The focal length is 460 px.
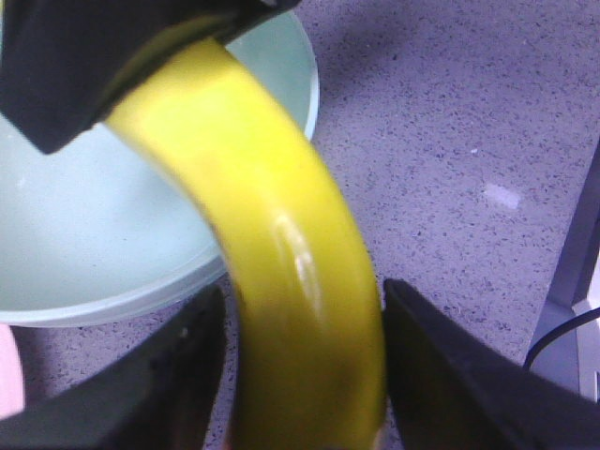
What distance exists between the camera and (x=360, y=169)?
29.2 centimetres

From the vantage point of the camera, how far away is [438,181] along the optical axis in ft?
0.950

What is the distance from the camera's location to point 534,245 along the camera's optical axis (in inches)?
10.68

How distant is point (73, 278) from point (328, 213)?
16.6 centimetres

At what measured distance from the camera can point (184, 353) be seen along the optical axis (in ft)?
0.268

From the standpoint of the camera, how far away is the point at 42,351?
9.04 inches

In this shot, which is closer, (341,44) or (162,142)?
(162,142)

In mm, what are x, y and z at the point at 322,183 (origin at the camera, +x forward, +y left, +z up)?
(104, -5, 5)

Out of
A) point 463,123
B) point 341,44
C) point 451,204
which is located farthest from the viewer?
point 341,44

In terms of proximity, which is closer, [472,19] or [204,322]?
[204,322]

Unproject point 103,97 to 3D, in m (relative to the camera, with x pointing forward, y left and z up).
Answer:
(0.094, 0.040, 0.022)

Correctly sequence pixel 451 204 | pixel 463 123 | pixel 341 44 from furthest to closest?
pixel 341 44, pixel 463 123, pixel 451 204

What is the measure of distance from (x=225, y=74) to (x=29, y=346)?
7.82 inches

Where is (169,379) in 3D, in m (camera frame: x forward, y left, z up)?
(0.072, 0.020, -0.027)

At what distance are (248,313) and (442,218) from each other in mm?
200

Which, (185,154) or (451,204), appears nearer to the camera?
(185,154)

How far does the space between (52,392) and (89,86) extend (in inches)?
7.39

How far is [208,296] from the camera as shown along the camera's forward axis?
105 mm

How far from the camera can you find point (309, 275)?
9.7 centimetres

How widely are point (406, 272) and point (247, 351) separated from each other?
0.171 meters

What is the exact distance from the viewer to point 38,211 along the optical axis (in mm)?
240

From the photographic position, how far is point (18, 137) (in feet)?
0.832

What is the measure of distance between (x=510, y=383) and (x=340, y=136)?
24.4cm
